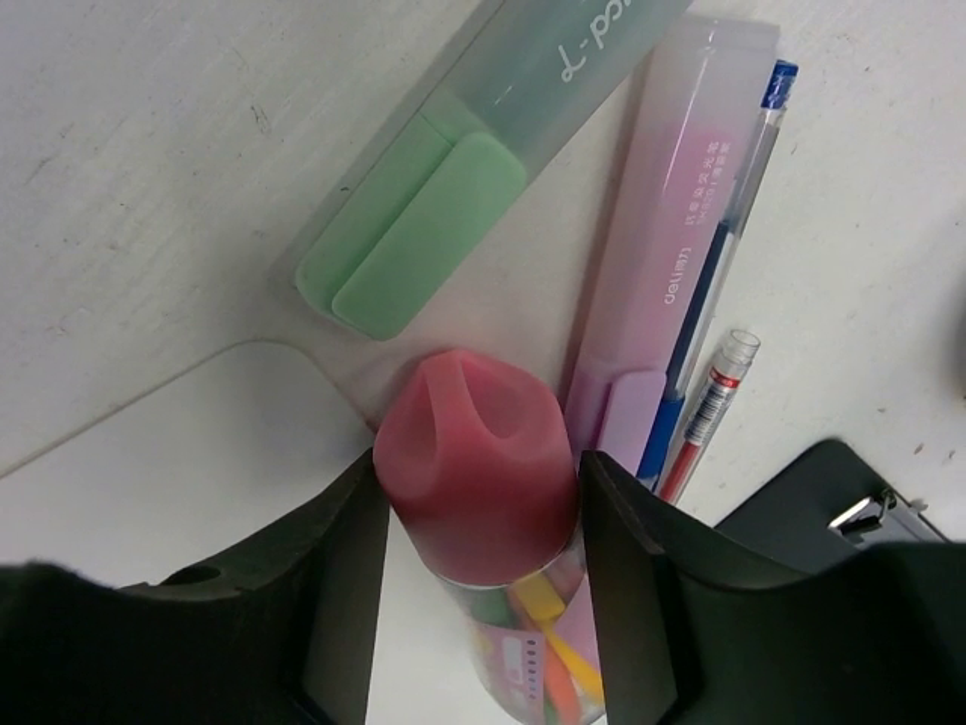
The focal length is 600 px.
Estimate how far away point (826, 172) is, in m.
0.141
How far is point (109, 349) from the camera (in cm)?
11.5
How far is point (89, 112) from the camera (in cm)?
9.1
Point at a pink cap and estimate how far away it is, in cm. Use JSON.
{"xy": [474, 464], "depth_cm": 11.2}
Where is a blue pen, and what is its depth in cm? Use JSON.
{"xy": [729, 233], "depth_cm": 13.9}
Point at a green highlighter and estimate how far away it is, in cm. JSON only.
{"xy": [548, 59], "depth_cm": 9.4}
